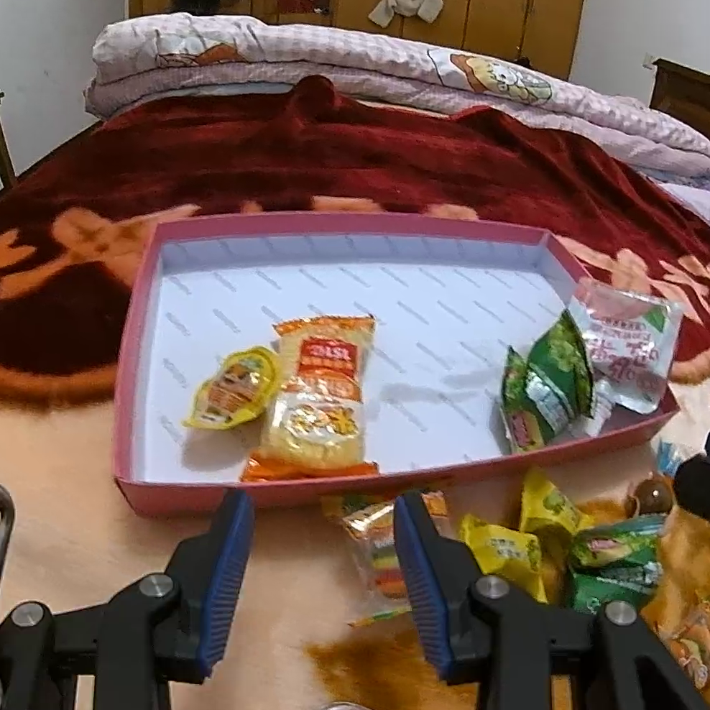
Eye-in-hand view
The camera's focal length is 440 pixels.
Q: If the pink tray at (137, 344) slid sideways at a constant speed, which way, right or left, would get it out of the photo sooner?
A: left
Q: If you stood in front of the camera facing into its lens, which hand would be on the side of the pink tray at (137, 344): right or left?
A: right
